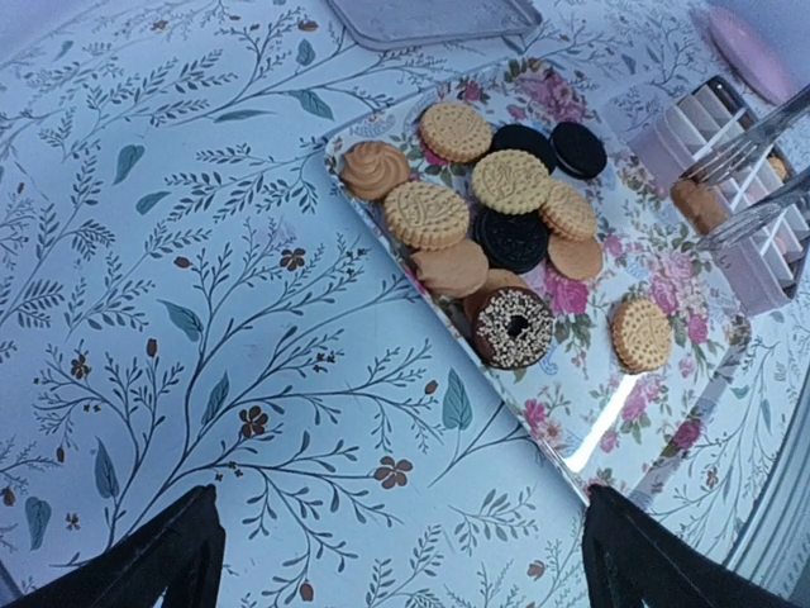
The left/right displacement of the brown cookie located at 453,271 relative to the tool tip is 0.026 meters to the right.
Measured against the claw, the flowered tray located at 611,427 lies right.
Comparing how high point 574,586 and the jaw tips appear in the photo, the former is lower.
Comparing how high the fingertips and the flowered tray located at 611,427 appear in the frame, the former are lower.
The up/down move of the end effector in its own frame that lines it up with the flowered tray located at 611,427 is 0.086 meters down.
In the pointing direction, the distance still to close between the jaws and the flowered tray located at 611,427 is 0.117 meters.
